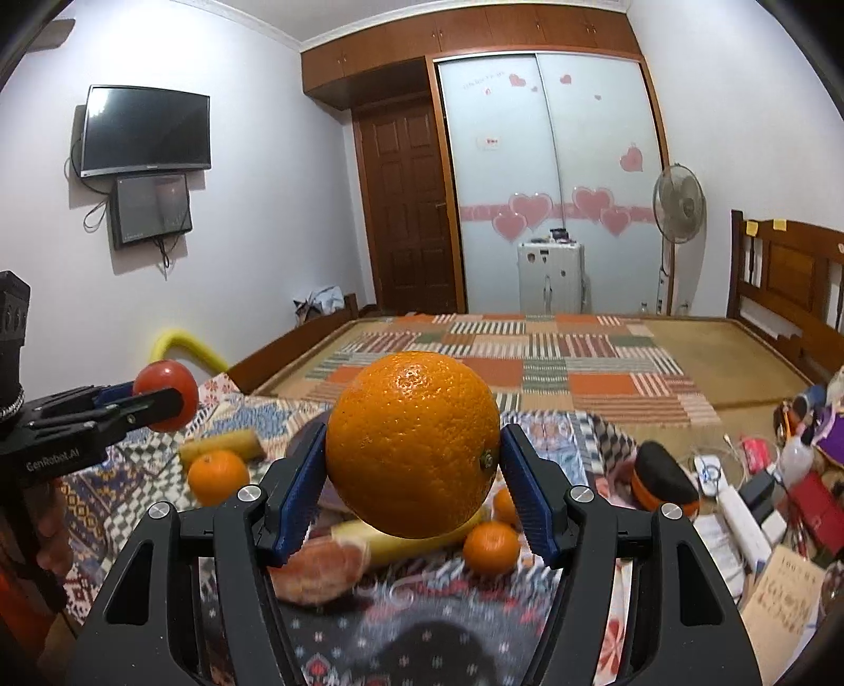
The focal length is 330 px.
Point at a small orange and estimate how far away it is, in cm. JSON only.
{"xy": [218, 473], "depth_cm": 24.2}
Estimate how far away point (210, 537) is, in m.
0.058
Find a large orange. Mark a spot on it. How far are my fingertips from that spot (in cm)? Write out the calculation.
Where the fingertips would meet: pixel (414, 440), depth ≈ 12.9 cm
Large orange: pixel (411, 444), depth ≈ 9.0 cm
Forward = object depth − fingertip depth = 9.0 − 12.9 = -3.9 cm
Right of the fingertips ≈ -0.1 cm
Down from the fingertips ≈ -1.0 cm
Total distance = √(forward² + right² + down²) = √((-3.9)² + (-0.1)² + (-1.0)²) = 4.0 cm
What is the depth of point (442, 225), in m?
2.649
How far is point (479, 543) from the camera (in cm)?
17.7
